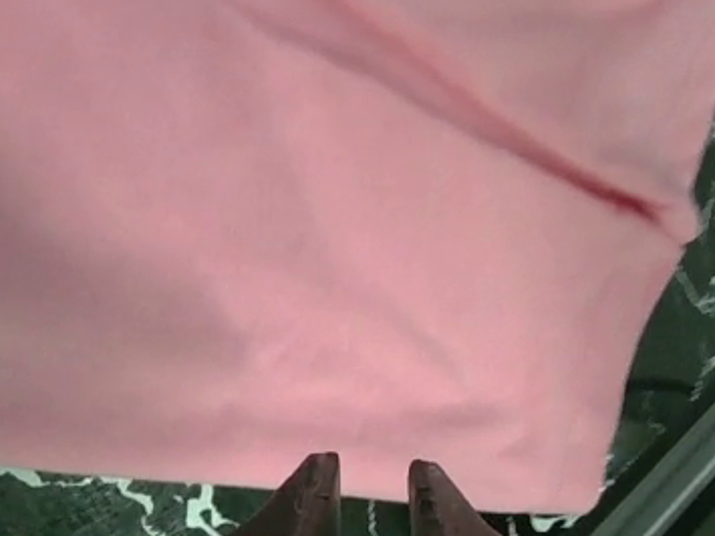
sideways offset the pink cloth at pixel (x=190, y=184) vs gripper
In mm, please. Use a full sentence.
In the left-right direction, the pink cloth at pixel (x=190, y=184) is displaced from the claw by 41 mm to the left.
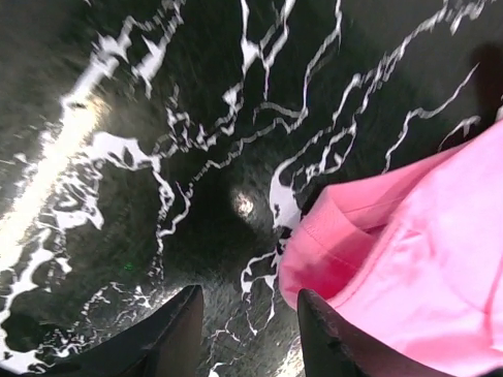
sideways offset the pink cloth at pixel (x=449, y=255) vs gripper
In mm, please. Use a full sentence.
In the left-right direction, the pink cloth at pixel (x=449, y=255) is displaced from the claw by 103 mm to the right.
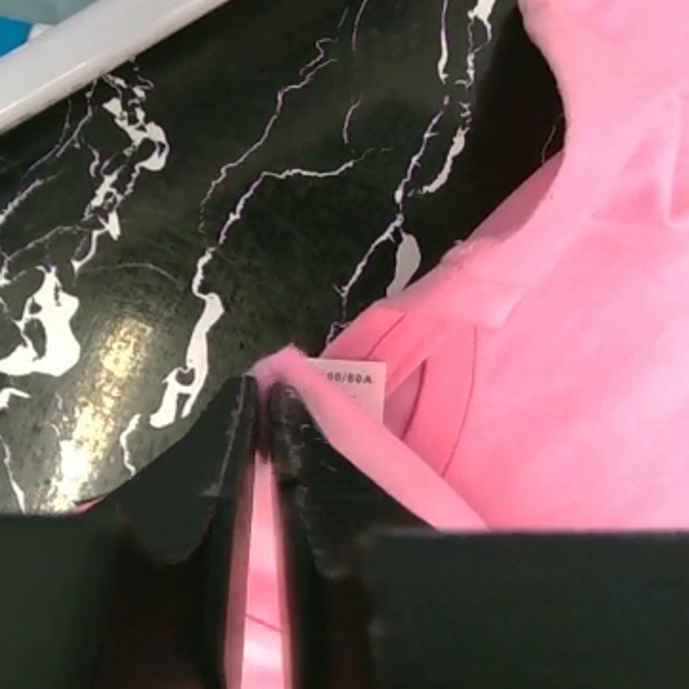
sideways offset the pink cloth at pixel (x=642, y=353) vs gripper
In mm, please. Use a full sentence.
In the left-right direction, the pink cloth at pixel (x=642, y=353) is displaced from the claw by 132 mm to the right.
